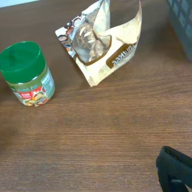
The green-lidded jar @ x=25, y=74 within 40 cm of the fingers' ends? Return JSON.
=> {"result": true}
